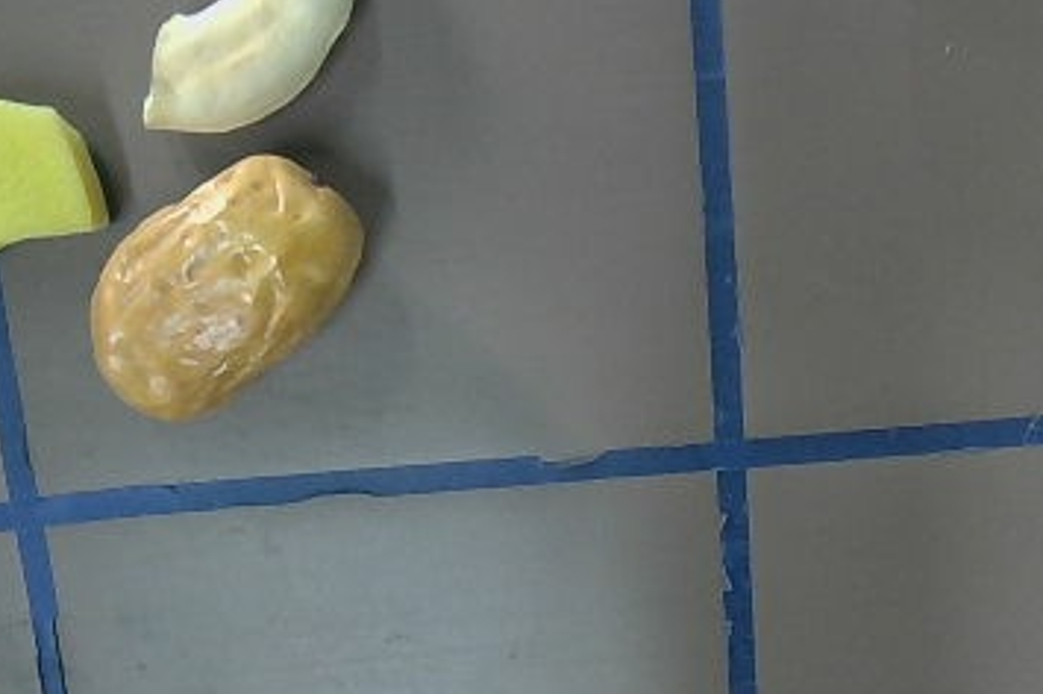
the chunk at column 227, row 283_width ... 2.1 inches
